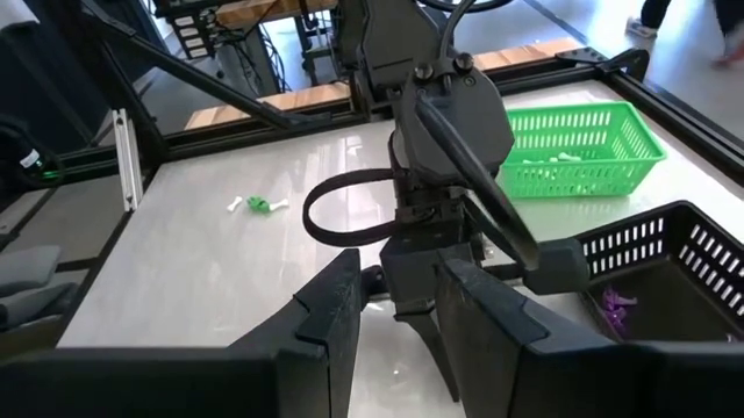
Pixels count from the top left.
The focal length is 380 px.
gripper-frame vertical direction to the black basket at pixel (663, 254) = down
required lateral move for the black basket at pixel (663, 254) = right
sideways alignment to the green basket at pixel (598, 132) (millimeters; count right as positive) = 261
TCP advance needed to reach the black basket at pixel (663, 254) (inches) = 7.5
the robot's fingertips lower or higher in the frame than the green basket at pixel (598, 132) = lower
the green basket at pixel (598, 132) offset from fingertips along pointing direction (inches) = 14.0
